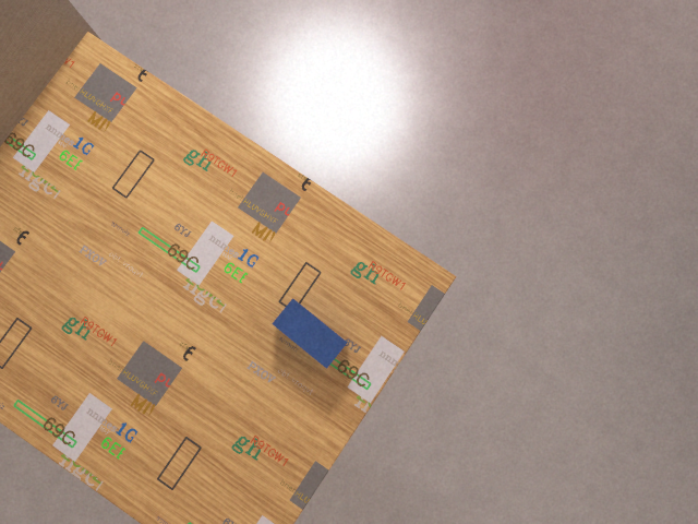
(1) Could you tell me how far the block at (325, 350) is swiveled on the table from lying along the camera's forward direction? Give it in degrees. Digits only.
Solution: 53
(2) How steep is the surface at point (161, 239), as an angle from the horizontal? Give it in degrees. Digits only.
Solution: 0
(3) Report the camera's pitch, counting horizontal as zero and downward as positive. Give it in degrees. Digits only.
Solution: 83
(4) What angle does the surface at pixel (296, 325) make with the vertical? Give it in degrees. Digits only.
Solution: 90
